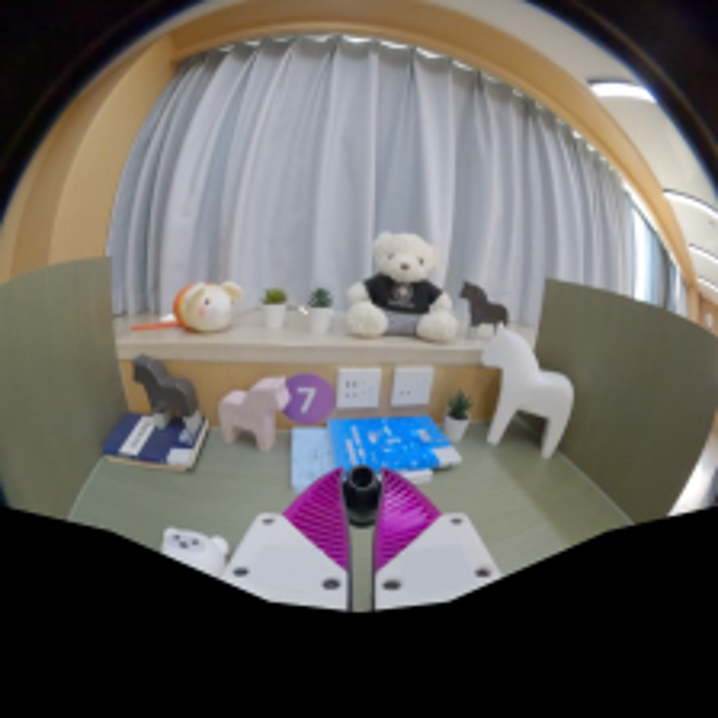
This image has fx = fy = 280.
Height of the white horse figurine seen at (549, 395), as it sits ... 9 inches
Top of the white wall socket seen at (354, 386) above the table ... 6 inches
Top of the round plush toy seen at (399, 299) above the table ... 16 inches
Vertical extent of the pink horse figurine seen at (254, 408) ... 6 inches
